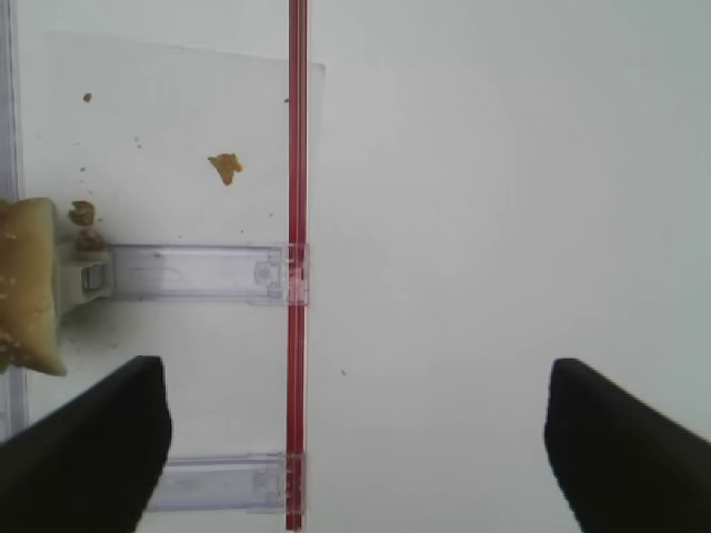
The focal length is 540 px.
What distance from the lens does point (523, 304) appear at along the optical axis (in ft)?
1.154

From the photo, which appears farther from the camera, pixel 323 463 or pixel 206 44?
pixel 323 463

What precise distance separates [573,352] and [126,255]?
0.289 metres

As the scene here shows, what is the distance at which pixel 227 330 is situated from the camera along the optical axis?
0.336 meters

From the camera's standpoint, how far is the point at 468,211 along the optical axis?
34.1cm

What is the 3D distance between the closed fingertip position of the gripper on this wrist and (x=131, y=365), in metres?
0.048

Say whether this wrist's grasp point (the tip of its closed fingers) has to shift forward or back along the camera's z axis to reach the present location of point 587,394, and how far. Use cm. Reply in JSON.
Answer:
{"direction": "back", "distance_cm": 1.9}

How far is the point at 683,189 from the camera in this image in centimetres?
35.1

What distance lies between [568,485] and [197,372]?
270mm

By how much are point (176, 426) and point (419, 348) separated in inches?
6.29

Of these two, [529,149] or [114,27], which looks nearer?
[114,27]

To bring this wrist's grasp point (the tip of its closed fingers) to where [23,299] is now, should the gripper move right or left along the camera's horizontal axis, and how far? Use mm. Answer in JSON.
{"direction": "left", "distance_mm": 139}

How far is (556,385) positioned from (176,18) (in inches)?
11.54

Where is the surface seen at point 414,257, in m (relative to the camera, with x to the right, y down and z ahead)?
(0.036, 0.005, 0.341)

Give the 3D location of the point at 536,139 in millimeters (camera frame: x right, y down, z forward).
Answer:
(111, -69, 339)

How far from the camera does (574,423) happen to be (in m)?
0.105

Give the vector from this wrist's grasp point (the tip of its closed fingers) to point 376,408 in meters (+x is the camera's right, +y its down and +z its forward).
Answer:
(0.012, 0.069, 0.231)

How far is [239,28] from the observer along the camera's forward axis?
12.43 inches

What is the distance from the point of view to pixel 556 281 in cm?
35.2

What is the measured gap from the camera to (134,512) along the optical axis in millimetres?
105

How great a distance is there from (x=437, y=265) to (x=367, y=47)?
0.458 feet

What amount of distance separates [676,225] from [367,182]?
0.202 m

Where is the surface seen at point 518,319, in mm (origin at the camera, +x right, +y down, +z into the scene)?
(104, 45, 352)

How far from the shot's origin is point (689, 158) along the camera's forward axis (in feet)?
1.143

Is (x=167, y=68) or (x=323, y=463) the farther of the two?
(x=323, y=463)
